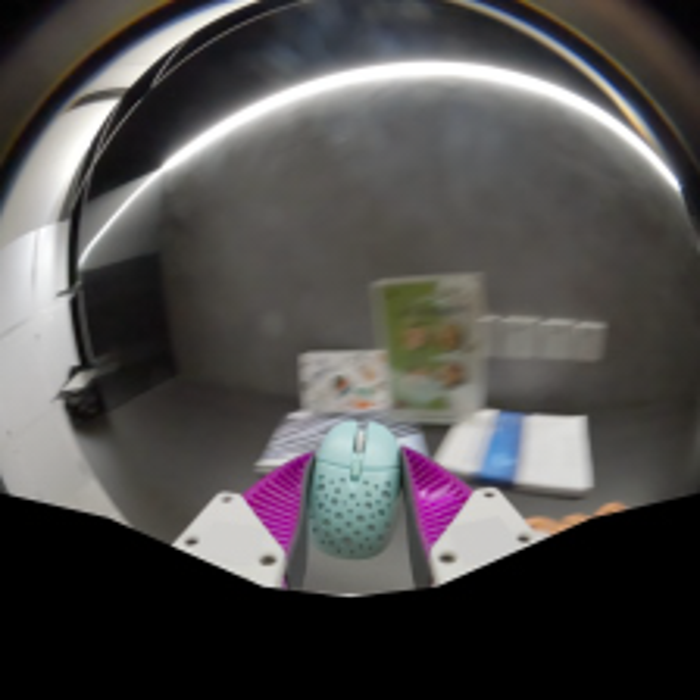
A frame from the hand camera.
Query: What depth would a depth sensor at the camera report for point column 301, row 270?
Result: 0.677 m
Query: What depth would a depth sensor at the camera report for point column 270, row 323?
Result: 0.756 m
Query: What depth would a depth sensor at the camera report for point column 251, row 301?
Result: 0.759 m
Query: What depth would a depth sensor at the camera report for point column 514, row 189?
Result: 0.437 m
